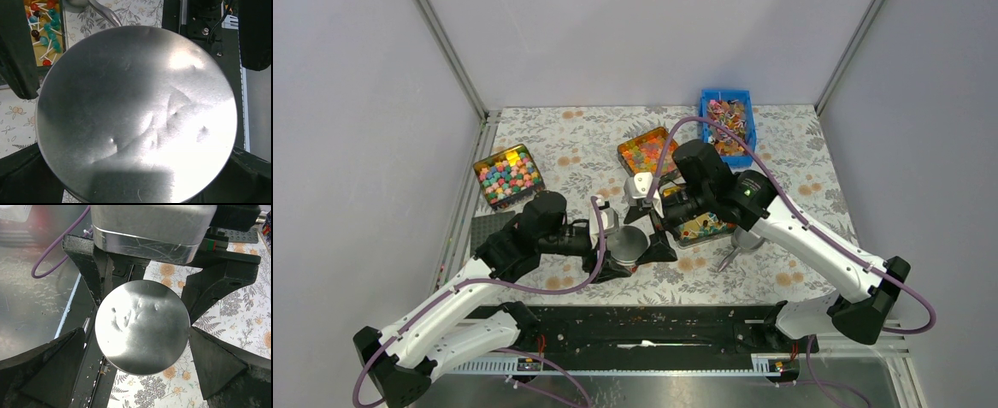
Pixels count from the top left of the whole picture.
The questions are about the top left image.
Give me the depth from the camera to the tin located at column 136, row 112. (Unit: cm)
9.0cm, roughly.

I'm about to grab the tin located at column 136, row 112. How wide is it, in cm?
I'd estimate 8.0cm.

